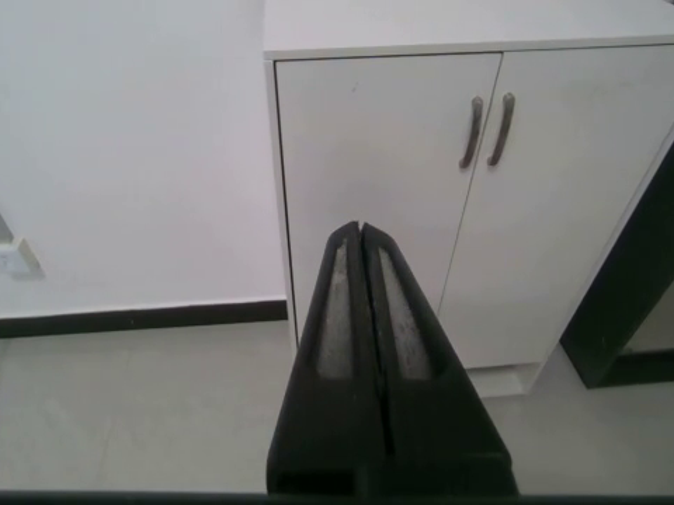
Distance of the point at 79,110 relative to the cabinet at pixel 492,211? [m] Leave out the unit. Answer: 0.590
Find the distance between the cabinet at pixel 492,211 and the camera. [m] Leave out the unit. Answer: 0.559
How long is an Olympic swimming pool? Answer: 50 metres
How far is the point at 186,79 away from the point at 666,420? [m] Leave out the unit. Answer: 1.041
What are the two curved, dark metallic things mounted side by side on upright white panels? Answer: Door handles
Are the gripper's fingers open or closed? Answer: Closed
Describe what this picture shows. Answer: A black gripper points toward a white two-door cabinet standing against a white wall on a pale floor.
